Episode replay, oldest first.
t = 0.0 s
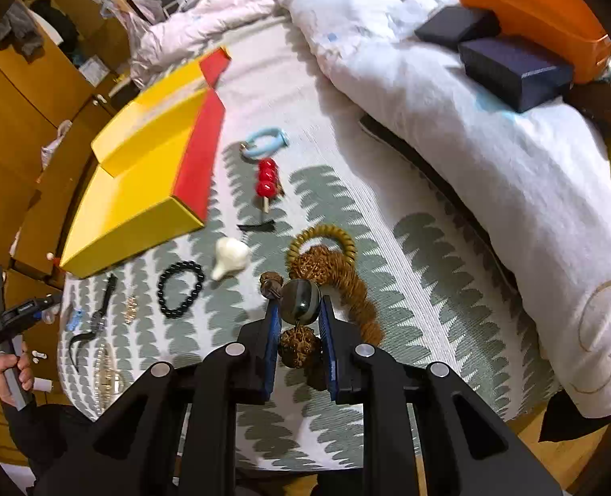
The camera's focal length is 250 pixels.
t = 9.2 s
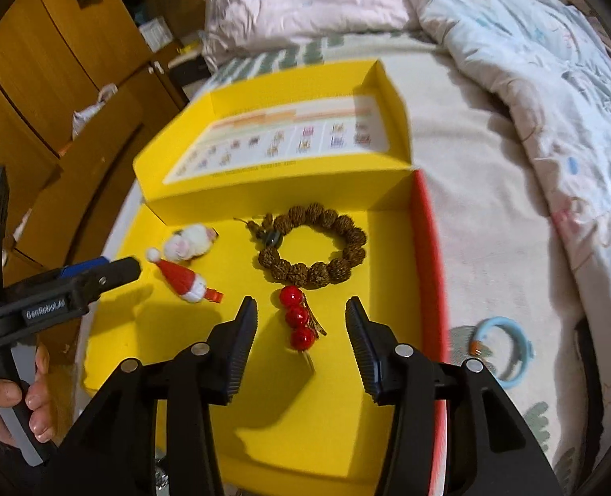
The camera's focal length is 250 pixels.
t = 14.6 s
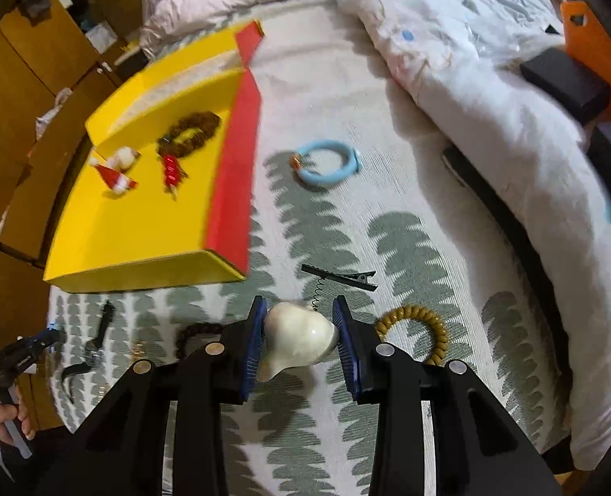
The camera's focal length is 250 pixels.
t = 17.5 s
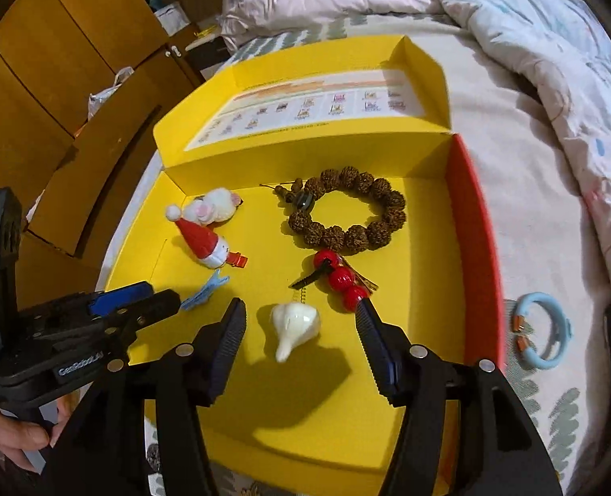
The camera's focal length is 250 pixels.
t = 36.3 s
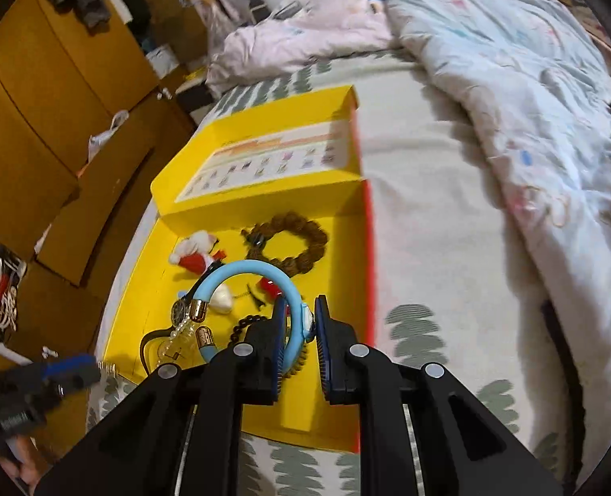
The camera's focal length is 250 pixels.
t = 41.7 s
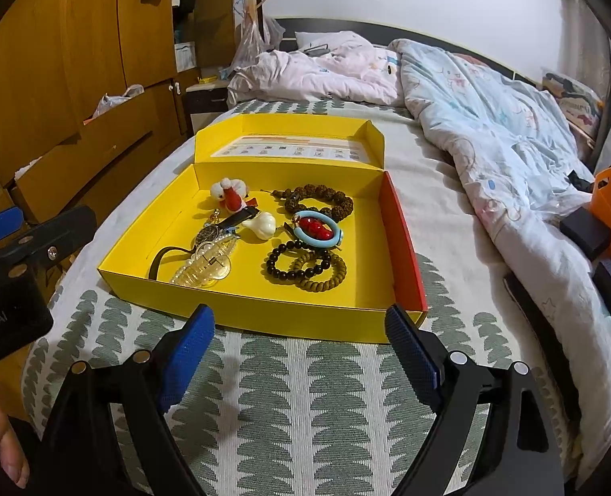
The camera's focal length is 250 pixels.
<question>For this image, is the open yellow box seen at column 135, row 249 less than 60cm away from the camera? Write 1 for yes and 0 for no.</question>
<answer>1</answer>
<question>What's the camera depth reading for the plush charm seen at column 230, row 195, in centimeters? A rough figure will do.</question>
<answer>33cm</answer>
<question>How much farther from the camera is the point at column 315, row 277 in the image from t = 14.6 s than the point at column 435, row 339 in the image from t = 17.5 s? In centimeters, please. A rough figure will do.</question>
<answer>4cm</answer>
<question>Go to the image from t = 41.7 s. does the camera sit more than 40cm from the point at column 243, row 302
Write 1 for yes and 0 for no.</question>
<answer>0</answer>
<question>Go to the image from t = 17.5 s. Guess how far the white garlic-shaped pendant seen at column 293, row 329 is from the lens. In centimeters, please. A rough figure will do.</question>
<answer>15cm</answer>
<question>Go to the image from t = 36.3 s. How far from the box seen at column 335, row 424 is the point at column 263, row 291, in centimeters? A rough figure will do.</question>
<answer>16cm</answer>
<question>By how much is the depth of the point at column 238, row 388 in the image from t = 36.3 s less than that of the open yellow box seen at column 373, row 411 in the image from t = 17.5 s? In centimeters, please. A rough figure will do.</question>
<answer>7cm</answer>
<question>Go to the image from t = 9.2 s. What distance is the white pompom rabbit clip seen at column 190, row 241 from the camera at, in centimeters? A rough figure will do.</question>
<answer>24cm</answer>
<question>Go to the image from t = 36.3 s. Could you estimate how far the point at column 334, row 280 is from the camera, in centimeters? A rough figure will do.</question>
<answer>25cm</answer>
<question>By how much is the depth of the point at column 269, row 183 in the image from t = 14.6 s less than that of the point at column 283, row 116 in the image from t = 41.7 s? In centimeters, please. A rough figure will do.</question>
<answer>33cm</answer>
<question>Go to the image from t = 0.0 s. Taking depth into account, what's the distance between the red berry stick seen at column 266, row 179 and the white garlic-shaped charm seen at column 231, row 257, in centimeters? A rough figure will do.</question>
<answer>9cm</answer>
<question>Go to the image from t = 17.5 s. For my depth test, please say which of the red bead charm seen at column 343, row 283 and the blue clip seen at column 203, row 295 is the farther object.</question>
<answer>The blue clip</answer>
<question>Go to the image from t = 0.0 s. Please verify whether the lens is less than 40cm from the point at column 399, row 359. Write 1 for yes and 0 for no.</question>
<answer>1</answer>
